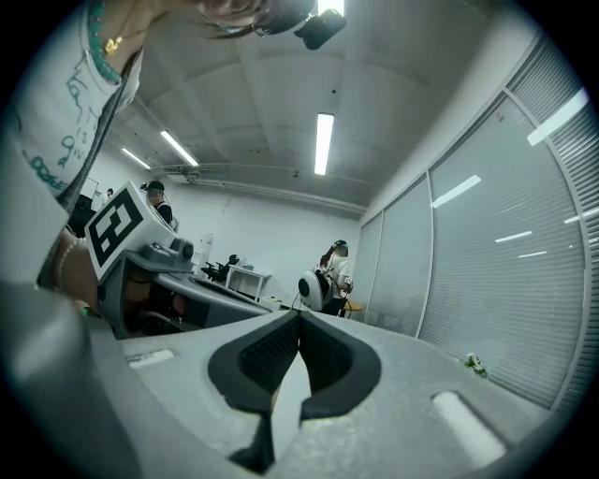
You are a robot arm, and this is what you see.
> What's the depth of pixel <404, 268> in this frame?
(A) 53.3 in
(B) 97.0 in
A
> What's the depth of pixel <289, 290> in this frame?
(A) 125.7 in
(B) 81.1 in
A
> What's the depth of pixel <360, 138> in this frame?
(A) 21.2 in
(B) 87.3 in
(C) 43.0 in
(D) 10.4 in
B
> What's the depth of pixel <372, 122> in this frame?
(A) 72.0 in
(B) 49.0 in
A
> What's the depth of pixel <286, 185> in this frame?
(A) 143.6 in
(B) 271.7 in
A
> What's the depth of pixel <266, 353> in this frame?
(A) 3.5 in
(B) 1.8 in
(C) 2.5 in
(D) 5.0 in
C
